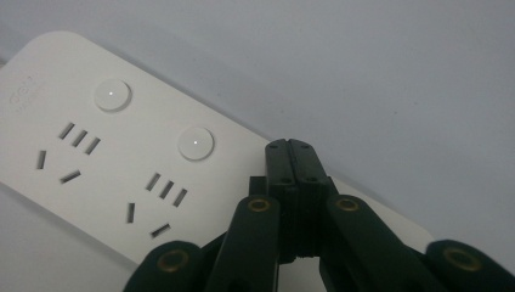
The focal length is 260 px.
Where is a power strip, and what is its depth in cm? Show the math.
Location: (122, 155)
Opposite edges: (75, 224), (156, 78)
Size in pixels = √((156 - 75)² + (224 - 78)²) = 167 px
Actual size ≈ 6.5 cm
Distance = focal length · actual size / size in pixels = 260 · 6.5 / 167 = 10.1 cm
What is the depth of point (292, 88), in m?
0.15
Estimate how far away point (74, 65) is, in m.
0.11
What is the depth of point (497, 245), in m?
0.14
